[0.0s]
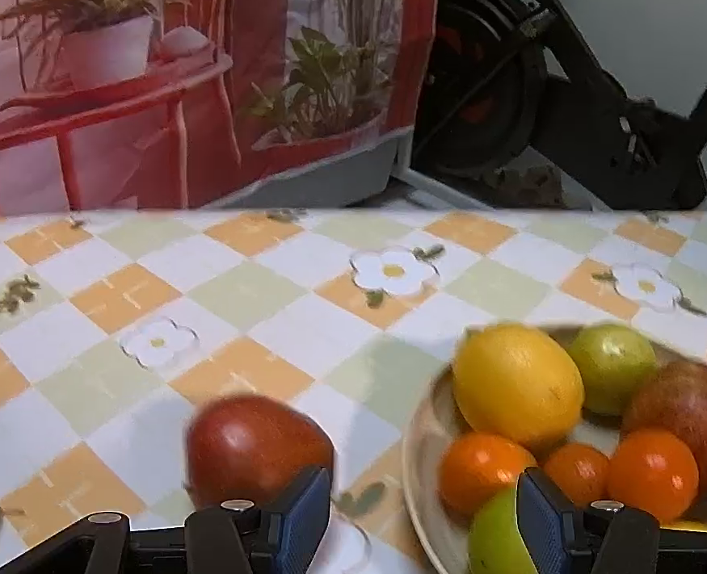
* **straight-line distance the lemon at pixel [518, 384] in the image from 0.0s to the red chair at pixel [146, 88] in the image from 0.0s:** 75.2 centimeters
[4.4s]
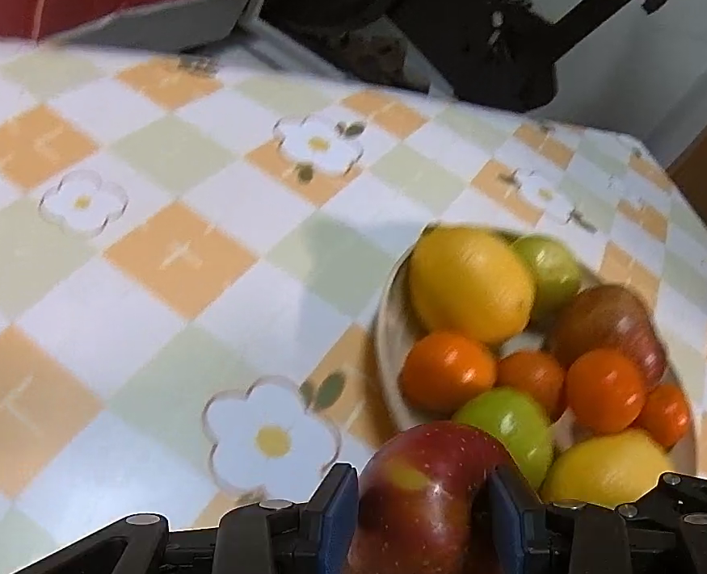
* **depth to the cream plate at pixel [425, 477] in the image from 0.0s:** 24.5 centimeters
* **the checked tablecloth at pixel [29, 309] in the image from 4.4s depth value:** 22.7 centimeters
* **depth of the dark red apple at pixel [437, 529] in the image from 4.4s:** 13.9 centimeters
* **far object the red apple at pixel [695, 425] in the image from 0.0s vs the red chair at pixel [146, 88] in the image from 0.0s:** the red chair
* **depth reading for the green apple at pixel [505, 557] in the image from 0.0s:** 18.8 centimeters
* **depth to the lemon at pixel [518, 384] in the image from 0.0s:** 24.3 centimeters
